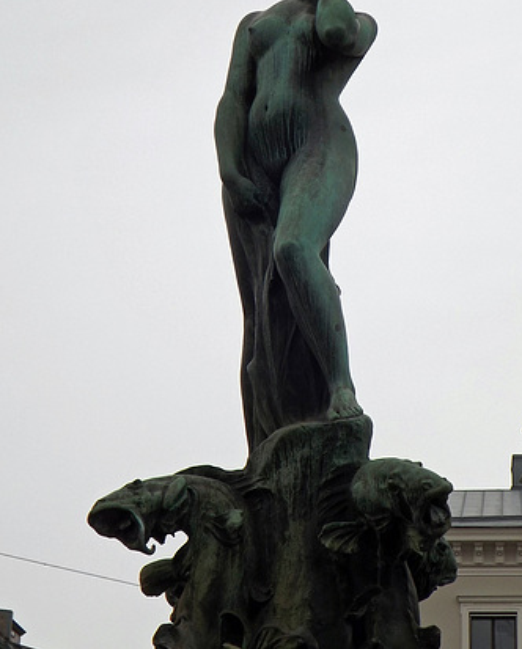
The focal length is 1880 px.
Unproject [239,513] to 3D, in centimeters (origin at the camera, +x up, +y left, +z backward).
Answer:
(-82, 9, -819)

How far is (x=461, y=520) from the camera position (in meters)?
43.8

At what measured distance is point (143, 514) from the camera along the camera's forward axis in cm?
801

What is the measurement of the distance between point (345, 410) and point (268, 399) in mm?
590

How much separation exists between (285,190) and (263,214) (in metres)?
0.23

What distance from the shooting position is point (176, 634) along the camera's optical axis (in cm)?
792

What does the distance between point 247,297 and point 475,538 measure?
33.5 metres

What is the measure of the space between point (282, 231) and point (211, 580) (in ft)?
5.59

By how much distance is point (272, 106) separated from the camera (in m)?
9.15

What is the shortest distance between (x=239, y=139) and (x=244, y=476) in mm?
1819

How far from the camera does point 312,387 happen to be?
345 inches

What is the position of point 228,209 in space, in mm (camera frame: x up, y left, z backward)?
(569, 160, -9314)

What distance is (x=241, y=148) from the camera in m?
9.30

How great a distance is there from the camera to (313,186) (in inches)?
350

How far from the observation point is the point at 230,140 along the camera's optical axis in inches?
366

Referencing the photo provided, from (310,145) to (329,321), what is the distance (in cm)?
99

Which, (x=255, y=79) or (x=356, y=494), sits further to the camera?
(x=255, y=79)

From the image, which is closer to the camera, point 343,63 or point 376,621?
point 376,621

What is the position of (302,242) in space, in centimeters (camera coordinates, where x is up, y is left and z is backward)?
(38, -19, -869)

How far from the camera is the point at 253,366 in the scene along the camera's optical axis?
29.2 ft
